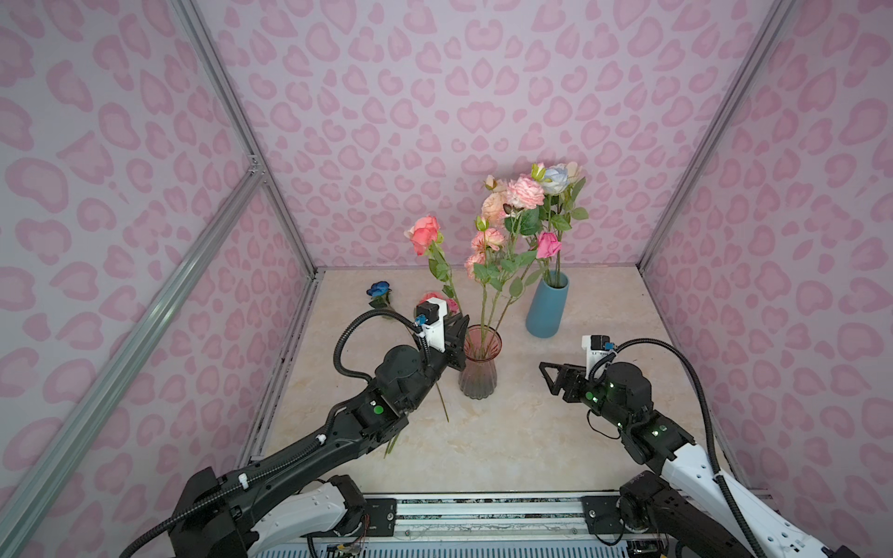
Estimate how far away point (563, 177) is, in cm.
73.4
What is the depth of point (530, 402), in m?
0.914
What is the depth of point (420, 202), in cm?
108.0
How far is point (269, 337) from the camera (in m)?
1.027
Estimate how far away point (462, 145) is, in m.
0.946
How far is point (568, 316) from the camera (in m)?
1.096
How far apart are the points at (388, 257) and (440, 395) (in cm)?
55.5
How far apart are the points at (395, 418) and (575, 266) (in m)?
0.925
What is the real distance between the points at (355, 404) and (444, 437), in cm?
38.0
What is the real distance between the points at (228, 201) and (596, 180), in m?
0.983
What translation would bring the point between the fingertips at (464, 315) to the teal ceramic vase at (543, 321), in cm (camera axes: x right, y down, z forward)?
24.1, 3.4, 34.3
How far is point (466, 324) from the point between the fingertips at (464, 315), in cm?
2.1
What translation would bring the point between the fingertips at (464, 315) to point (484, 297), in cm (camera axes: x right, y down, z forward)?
4.5, -3.6, 7.5
